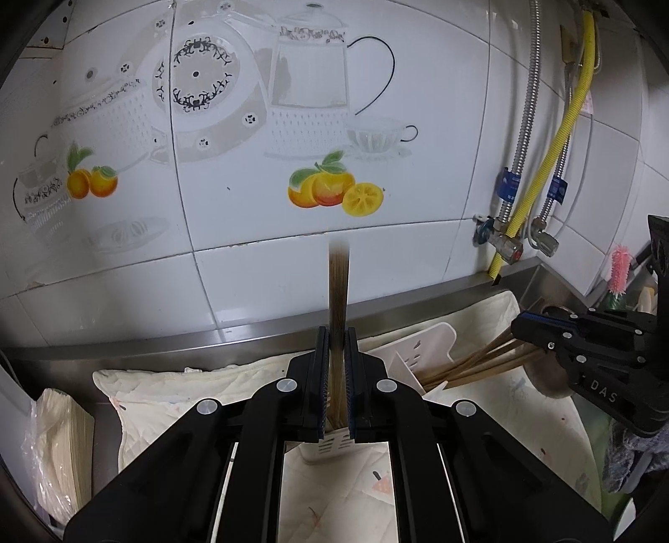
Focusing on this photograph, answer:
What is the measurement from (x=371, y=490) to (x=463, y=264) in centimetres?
35.6

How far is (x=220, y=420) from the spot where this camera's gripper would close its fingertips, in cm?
7.7

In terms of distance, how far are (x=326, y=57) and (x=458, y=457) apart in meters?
0.26

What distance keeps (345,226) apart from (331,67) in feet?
0.53

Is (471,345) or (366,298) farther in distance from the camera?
(471,345)

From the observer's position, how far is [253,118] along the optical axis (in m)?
0.18

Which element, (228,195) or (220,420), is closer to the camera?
(220,420)

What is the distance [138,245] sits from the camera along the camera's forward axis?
19.6 cm

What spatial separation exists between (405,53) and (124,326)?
0.44m

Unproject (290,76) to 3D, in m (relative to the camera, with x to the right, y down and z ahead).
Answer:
(-0.038, -0.158, 0.164)

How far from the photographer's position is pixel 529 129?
0.703 feet

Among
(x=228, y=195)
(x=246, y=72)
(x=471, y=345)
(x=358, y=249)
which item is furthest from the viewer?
(x=471, y=345)

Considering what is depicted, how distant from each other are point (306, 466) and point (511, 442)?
29.6 cm

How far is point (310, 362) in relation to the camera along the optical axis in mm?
105

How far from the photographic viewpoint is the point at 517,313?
45.2cm

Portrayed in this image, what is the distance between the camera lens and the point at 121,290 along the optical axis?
211 millimetres

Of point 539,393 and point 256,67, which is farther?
point 539,393

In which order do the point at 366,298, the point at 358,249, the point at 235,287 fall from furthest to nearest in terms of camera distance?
the point at 366,298 > the point at 358,249 > the point at 235,287

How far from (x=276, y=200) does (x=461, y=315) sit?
1.163 feet

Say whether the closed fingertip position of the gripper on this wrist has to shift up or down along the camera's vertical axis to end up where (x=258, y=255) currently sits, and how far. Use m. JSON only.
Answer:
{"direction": "up", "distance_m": 0.050}

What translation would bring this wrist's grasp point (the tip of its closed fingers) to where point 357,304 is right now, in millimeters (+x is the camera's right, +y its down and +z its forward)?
(27, 11, 210)

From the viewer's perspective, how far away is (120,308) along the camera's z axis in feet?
0.72

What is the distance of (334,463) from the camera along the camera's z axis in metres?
0.26

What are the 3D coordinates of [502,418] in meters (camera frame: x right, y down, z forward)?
(0.259, 0.232, 0.291)

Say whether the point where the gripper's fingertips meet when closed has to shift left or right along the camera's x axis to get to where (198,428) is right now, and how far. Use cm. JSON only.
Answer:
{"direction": "left", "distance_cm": 4.0}

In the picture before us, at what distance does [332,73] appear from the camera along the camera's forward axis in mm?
172

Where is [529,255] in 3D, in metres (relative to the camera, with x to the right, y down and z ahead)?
(0.433, -0.033, 0.462)
